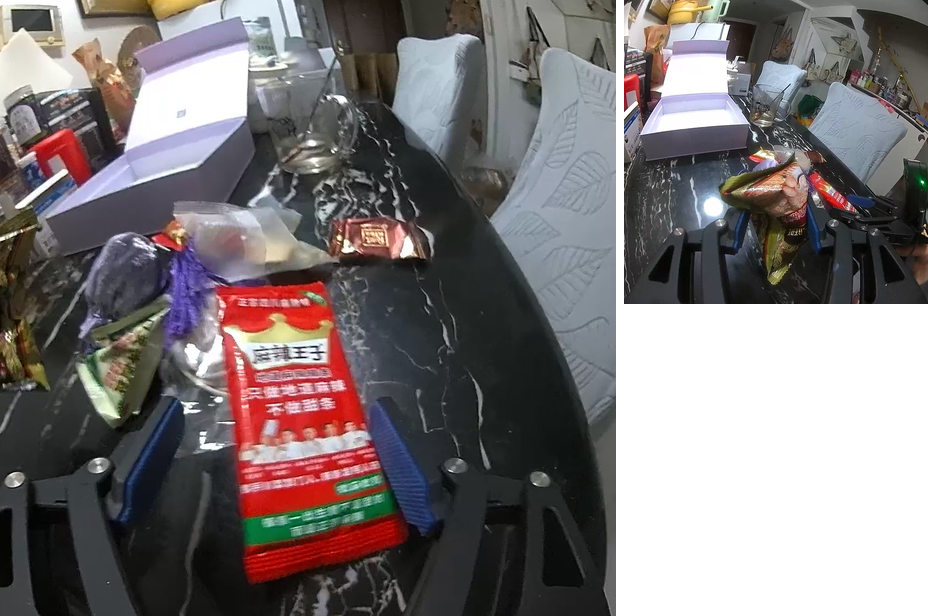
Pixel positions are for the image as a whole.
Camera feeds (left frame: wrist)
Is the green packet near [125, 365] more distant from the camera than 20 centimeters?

nope

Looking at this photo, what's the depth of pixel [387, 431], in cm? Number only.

10

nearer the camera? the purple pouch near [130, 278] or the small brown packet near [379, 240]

purple pouch

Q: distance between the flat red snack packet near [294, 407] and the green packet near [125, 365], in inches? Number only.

4

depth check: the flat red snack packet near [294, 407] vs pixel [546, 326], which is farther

pixel [546, 326]

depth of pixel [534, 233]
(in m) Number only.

0.38

